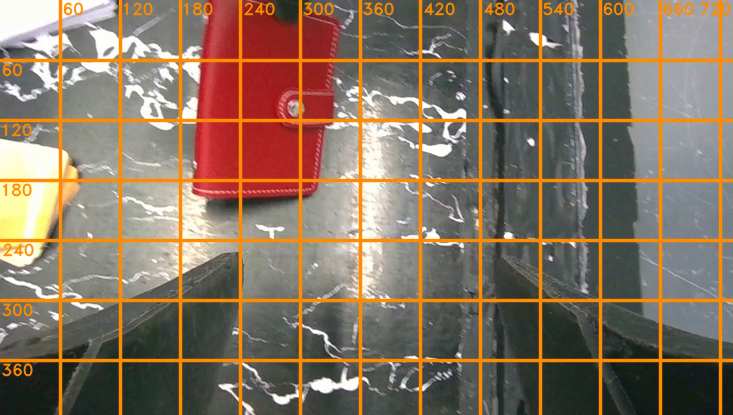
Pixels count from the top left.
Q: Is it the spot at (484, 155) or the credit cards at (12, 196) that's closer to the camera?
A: the credit cards at (12, 196)
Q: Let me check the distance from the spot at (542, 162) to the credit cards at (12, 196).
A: 343 mm
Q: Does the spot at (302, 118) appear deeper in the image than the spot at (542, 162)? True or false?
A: false
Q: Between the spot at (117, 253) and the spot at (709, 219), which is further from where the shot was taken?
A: the spot at (709, 219)
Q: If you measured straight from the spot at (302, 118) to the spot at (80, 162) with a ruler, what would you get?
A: 133 mm
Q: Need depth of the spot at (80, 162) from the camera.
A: 249 mm
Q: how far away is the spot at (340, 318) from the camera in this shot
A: 269 mm
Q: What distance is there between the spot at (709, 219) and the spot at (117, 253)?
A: 451 mm
